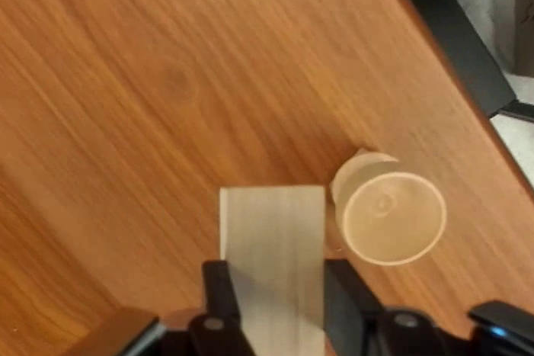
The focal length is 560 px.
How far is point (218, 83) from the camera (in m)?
0.32
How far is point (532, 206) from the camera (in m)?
0.33
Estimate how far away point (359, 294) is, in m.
0.14
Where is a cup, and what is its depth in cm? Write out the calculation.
Position in the image: (390, 204)
Opposite edges: (356, 253), (410, 172)
Apparent size = sqrt((410 - 356)^2 + (253 - 172)^2) = 97 px
Real size: about 4.5 cm
Distance = focal length * real size / apparent size = 560 * 4.5 / 97 = 26.0 cm
